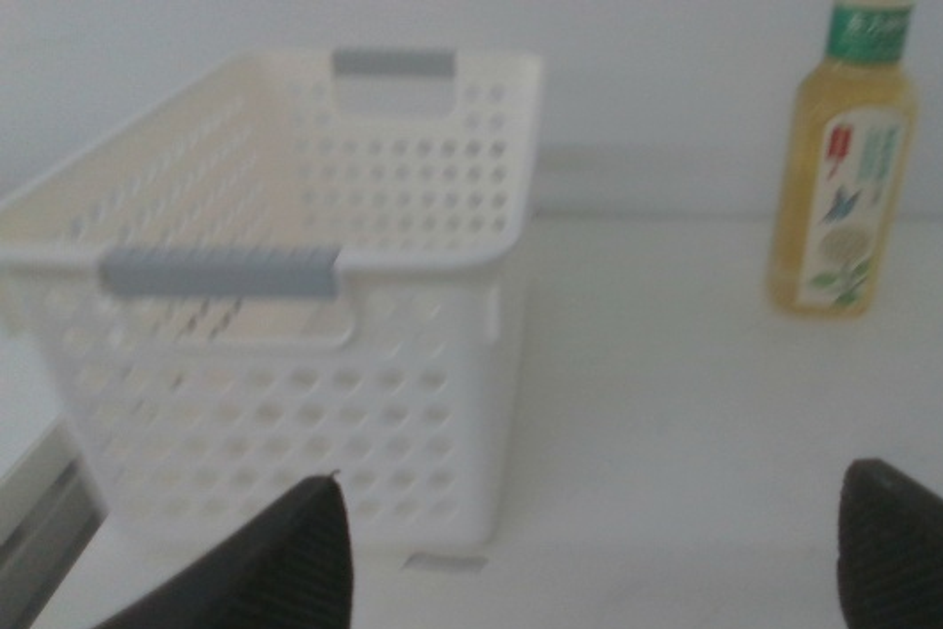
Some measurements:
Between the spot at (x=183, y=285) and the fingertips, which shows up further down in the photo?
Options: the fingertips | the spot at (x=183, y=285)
the fingertips
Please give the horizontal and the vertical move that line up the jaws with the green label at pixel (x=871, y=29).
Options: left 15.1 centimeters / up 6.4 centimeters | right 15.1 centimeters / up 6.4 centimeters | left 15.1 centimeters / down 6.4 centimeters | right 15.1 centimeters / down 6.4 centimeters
right 15.1 centimeters / up 6.4 centimeters
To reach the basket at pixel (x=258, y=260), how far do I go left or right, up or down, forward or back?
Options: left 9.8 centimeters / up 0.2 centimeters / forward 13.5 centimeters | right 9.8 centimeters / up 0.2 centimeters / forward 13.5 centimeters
left 9.8 centimeters / up 0.2 centimeters / forward 13.5 centimeters
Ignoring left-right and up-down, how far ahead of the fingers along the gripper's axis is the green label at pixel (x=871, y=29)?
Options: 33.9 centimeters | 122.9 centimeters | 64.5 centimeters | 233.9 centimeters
33.9 centimeters
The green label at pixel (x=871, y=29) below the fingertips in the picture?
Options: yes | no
no
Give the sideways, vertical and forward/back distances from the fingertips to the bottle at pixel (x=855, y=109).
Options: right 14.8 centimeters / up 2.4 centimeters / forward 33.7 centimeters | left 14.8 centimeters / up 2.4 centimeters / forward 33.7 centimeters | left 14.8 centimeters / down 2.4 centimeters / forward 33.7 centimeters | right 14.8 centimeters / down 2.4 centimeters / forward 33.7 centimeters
right 14.8 centimeters / up 2.4 centimeters / forward 33.7 centimeters
